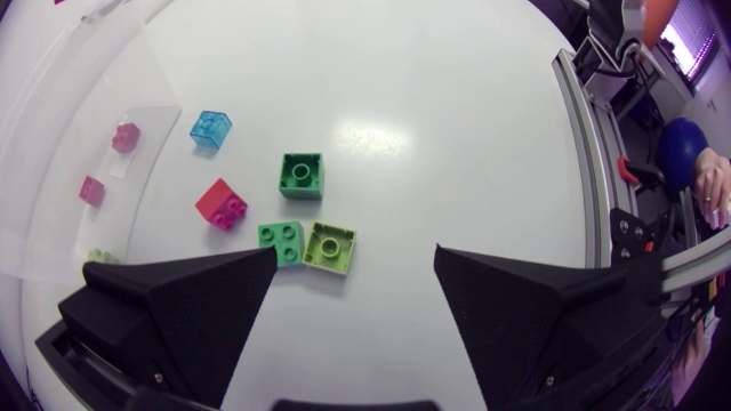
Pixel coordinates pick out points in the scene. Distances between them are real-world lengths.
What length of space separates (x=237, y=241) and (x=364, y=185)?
0.12 m

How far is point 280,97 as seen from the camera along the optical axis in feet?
0.84

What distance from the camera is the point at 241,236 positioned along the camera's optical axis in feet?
0.65

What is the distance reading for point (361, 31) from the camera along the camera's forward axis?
30.7 centimetres

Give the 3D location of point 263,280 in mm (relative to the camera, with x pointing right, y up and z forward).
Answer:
(-34, -35, 88)

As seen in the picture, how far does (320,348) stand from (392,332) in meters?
0.06

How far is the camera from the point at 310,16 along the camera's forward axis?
0.33 m

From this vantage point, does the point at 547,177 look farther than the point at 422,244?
Yes

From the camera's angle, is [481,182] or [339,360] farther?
[481,182]

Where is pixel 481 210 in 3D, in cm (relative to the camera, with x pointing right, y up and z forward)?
(11.1, -2.1, 20.7)

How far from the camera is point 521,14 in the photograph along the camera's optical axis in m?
0.38

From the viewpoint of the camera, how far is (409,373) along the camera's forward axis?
0.510 ft

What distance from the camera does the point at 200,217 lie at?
204 millimetres

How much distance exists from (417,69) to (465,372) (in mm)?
312

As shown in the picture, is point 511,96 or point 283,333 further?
point 511,96

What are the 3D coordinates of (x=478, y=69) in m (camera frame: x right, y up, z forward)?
(0.158, 0.151, 0.281)

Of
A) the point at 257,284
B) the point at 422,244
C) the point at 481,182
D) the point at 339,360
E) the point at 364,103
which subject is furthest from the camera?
the point at 364,103

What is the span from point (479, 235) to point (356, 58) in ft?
0.77

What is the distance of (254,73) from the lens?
27.5 centimetres

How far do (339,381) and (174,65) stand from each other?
0.45 m

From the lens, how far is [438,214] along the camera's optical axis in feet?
0.68

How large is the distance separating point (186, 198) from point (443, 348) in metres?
0.26

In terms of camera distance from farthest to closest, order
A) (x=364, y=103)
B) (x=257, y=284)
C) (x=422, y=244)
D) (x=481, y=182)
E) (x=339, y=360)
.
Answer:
1. (x=364, y=103)
2. (x=481, y=182)
3. (x=422, y=244)
4. (x=339, y=360)
5. (x=257, y=284)
